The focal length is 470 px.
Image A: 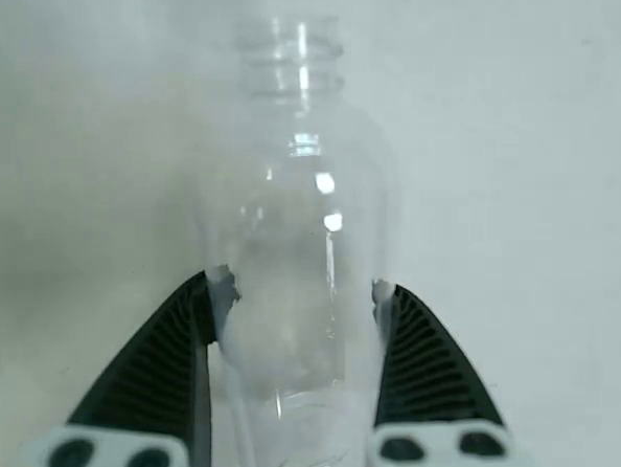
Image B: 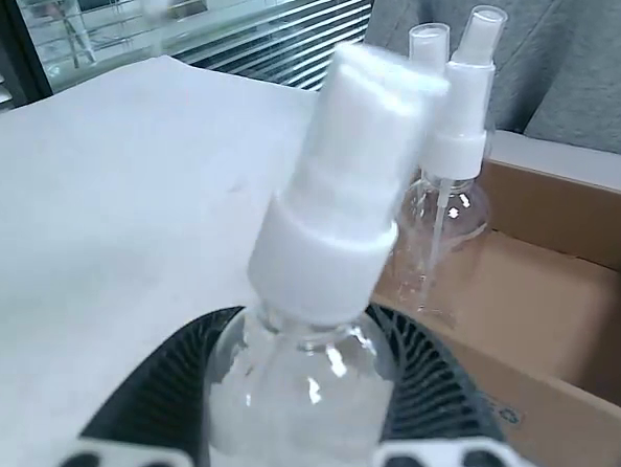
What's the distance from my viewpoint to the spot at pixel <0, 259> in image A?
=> approx. 0.123m
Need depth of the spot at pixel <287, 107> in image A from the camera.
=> approx. 0.125m
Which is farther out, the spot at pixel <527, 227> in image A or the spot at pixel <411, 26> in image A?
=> the spot at pixel <527, 227> in image A
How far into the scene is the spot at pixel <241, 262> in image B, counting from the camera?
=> approx. 0.332m
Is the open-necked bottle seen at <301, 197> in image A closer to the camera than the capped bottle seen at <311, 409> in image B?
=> no
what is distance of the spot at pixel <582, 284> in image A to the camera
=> approx. 0.155m
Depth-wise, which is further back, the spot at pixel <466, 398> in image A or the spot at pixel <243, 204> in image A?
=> the spot at pixel <243, 204> in image A
